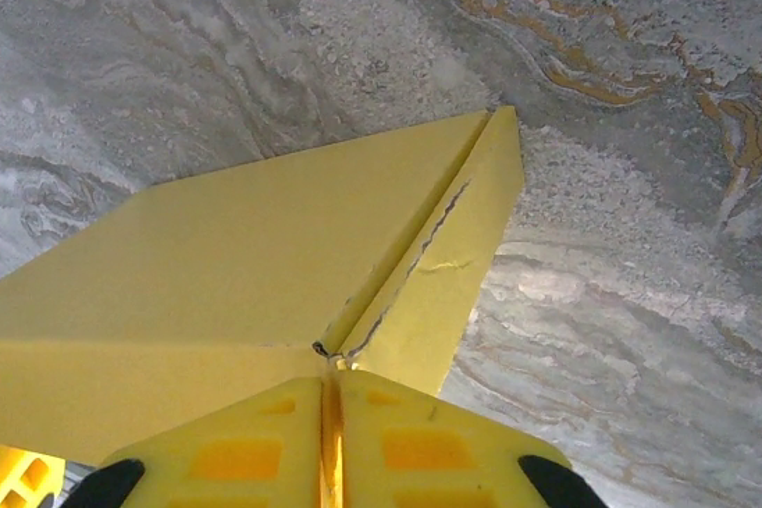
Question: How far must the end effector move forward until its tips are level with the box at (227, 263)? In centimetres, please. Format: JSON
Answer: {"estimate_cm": 6.0}

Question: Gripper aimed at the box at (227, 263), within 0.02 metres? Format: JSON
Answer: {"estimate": false}

